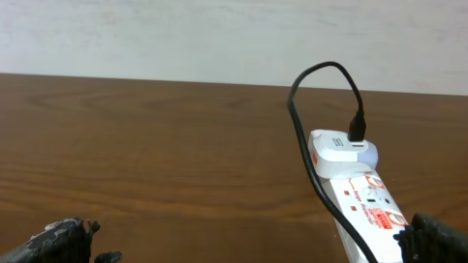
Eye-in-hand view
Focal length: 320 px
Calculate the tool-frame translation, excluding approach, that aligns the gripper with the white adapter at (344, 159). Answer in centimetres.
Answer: 10.7 centimetres right; 9.2 centimetres down
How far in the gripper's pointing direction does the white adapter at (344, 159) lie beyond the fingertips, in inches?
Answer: around 8.6 inches
